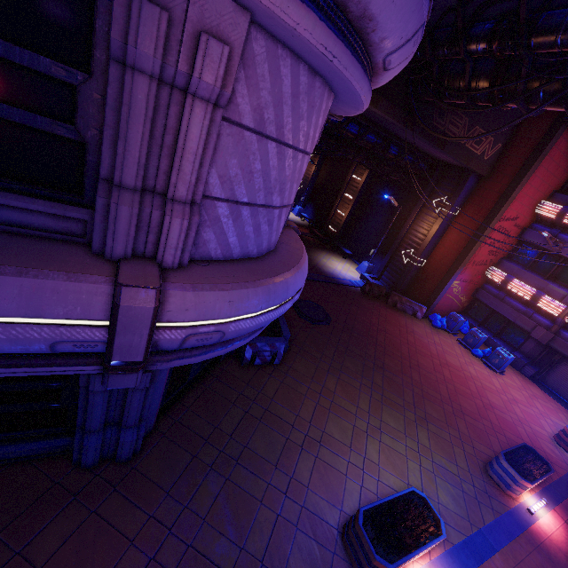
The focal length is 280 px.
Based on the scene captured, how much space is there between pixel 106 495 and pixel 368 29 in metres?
8.47

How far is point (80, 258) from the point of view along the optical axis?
3.38 m

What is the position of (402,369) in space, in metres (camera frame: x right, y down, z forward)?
(5.40, 3.90, 12.94)

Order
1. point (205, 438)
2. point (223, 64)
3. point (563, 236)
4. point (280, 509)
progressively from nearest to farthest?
point (223, 64) → point (280, 509) → point (205, 438) → point (563, 236)

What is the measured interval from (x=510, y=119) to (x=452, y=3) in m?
9.67

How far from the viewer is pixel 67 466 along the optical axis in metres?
5.48

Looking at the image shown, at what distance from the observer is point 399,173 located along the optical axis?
20.8 meters

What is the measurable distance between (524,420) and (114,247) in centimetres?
1772

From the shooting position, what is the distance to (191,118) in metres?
3.20

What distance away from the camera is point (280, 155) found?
4.39 m

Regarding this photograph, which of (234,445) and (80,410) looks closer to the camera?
(80,410)

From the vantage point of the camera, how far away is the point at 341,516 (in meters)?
6.57

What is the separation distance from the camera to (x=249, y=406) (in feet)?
26.9

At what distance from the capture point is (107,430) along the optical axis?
5.50 meters

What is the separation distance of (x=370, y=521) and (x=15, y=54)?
9064 millimetres

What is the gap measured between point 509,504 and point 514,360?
40.1 feet

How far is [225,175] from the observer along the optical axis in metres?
3.93

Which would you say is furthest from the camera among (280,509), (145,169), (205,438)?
(205,438)

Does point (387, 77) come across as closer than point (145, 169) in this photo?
No

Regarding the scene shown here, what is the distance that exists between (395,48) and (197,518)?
8.58 m

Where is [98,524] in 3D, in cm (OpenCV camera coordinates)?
(-325, 419, 496)

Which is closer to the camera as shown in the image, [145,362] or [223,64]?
[223,64]

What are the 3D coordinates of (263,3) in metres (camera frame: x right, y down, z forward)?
(-0.19, -2.56, 2.58)
